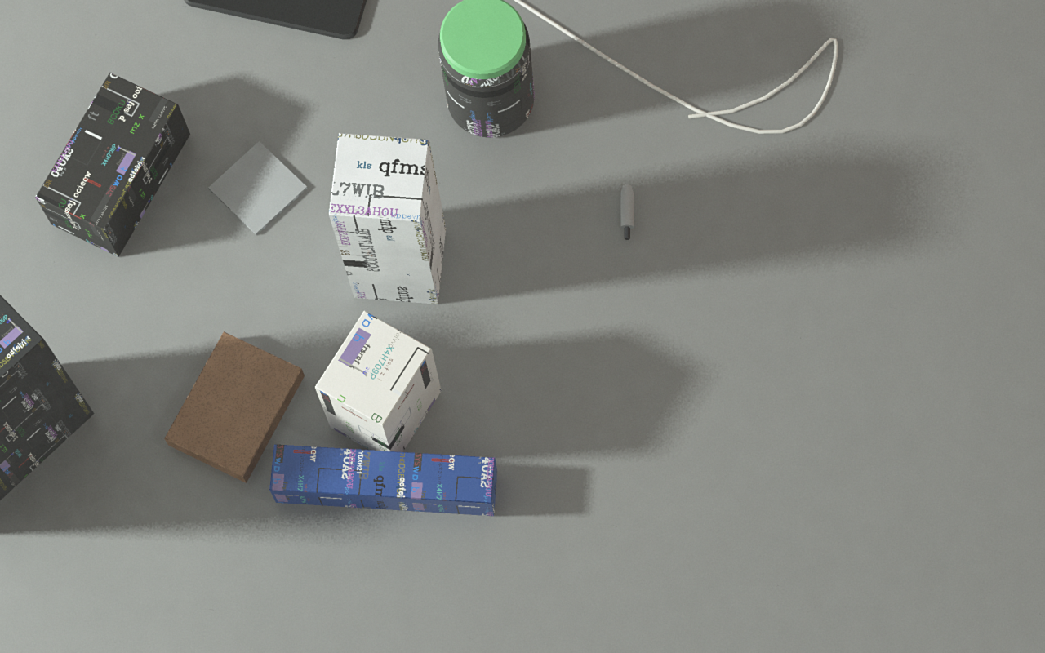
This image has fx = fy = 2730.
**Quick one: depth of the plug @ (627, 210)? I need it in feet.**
Approx. 7.7 feet.

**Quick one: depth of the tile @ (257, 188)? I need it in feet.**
Approx. 7.8 feet.

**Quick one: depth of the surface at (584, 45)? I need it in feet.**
Approx. 7.9 feet.

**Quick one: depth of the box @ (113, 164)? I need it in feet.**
Approx. 7.6 feet.

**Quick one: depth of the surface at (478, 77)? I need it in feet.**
Approx. 7.4 feet.

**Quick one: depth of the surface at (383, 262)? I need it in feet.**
Approx. 7.4 feet.

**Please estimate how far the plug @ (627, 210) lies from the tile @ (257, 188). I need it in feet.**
Approx. 1.1 feet.

